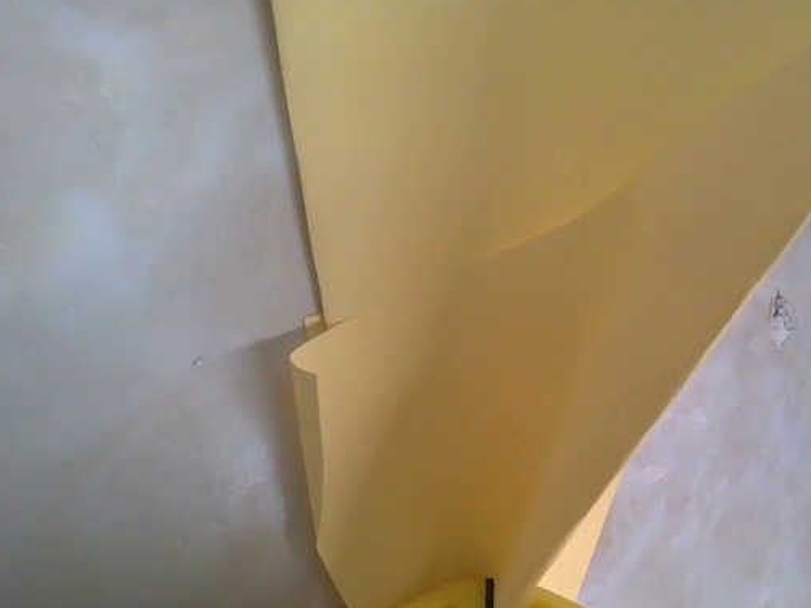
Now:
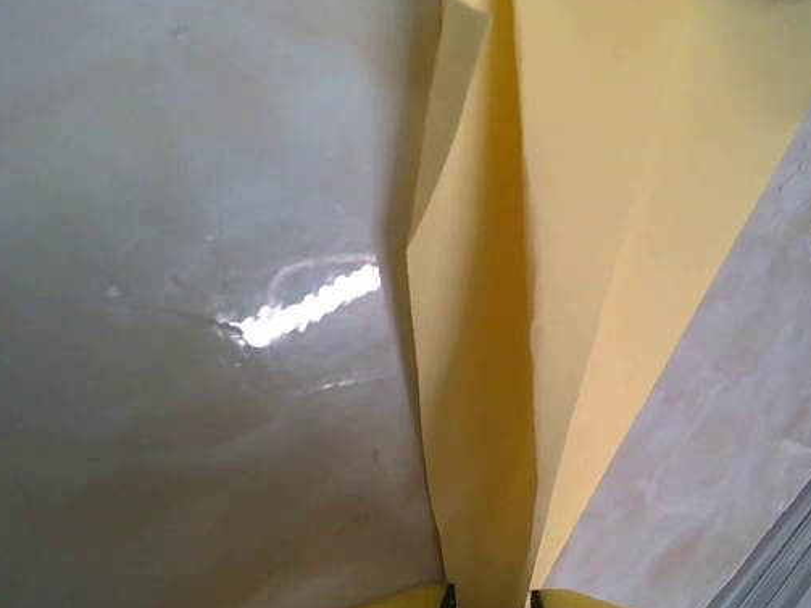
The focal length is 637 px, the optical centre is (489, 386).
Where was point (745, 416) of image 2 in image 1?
[767, 501]
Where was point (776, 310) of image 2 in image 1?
[759, 399]
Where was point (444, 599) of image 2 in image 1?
on the gripper
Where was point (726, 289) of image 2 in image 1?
[697, 397]
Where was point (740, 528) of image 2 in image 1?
out of view
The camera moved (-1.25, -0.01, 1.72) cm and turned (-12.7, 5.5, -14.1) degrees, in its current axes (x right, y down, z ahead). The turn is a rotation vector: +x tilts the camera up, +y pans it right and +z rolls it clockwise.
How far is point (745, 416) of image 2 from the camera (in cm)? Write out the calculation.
Same point in image 1: (767, 501)
Lens distortion: small
With the camera's turn undone = (767, 501) rotated by (12.7, -5.5, 14.1) degrees = (674, 411)
Disparity in x = 674 − 745 = -71 px
Pixels from centre = 674 − 489 = 185 px
Depth = (focal length × move right − pixels from centre × move ahead) ÷ disparity = (637 × (-1.25) − 185 × 1.72) ÷ (-71) = (-796.25 − 318.2) ÷ (-71) = -1114.45 ÷ (-71) = 15.7 cm
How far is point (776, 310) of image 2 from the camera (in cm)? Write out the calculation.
Same point in image 1: (759, 399)
Lens distortion: small
With the camera's turn undone = (759, 399) rotated by (12.7, -5.5, 14.1) degrees = (698, 317)
Disparity in x = 698 − 776 = -78 px
Pixels from centre = 698 − 489 = 209 px
Depth = (focal length × move right − pixels from centre × move ahead) ÷ disparity = (637 × (-1.25) − 209 × 1.72) ÷ (-78) = (-796.25 − 359.48) ÷ (-78) = -1155.73 ÷ (-78) = 14.8 cm
